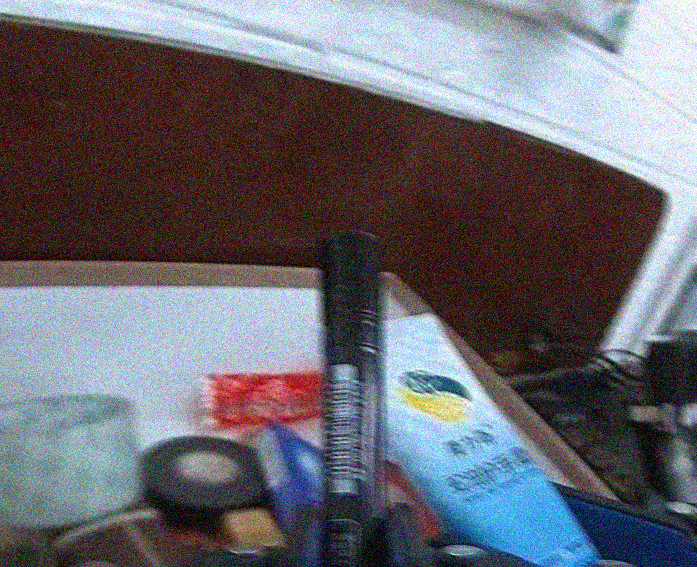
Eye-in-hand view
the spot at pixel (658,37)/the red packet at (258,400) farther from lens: The spot at pixel (658,37)
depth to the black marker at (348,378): 12.7cm
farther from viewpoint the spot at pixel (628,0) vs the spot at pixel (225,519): The spot at pixel (628,0)
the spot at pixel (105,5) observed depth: 30.7cm
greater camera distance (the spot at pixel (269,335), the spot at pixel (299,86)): The spot at pixel (269,335)
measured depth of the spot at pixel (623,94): 61.8cm
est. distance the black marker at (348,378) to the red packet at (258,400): 33.5cm
